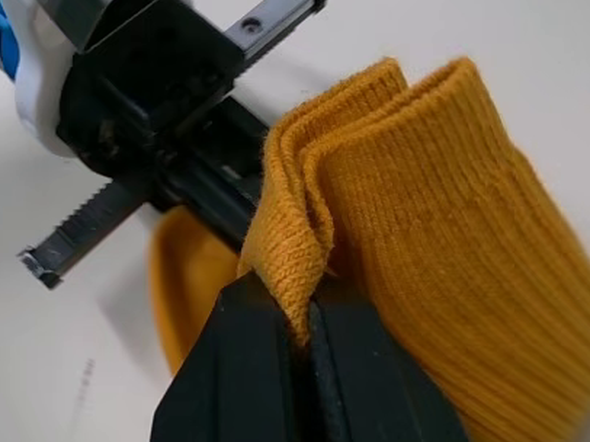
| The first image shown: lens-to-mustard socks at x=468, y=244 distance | 98 mm |
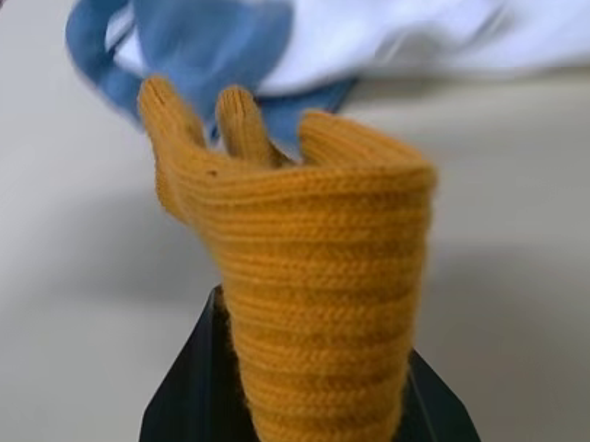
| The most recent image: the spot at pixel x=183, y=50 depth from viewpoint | 270 mm |
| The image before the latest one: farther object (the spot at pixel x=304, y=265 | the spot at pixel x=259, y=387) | the spot at pixel x=304, y=265 |
